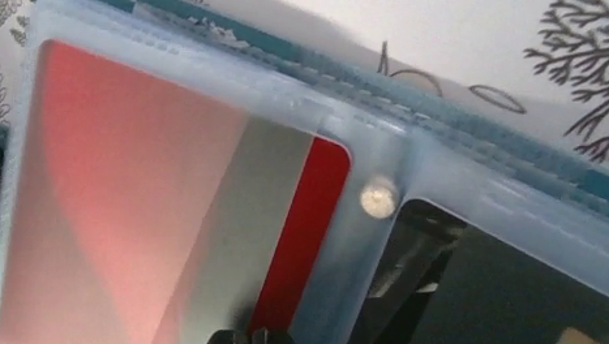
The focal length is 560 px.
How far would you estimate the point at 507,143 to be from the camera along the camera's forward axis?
0.080 metres

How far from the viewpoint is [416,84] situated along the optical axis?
3.30 inches

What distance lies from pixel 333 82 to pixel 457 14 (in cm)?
2.0

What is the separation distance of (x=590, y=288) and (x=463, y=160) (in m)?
0.020

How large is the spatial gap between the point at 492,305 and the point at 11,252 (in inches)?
3.27

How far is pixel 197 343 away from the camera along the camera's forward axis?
0.095 meters

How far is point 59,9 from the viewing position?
3.49 inches

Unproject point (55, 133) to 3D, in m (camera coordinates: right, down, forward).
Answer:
(-0.042, -0.007, 0.091)

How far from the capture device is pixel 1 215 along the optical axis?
3.95 inches

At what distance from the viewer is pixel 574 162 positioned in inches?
3.03

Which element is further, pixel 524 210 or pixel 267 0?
pixel 267 0

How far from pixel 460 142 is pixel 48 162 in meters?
0.067

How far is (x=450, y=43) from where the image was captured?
0.265 feet

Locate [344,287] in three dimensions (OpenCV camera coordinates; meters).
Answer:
(0.006, 0.017, 0.083)

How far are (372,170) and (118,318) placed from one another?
53 mm

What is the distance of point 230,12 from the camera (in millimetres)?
94

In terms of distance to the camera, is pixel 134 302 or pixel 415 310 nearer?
pixel 415 310

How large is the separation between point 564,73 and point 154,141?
59 millimetres

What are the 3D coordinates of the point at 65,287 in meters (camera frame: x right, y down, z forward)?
(-0.044, 0.021, 0.099)

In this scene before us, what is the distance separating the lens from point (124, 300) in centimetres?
9.6
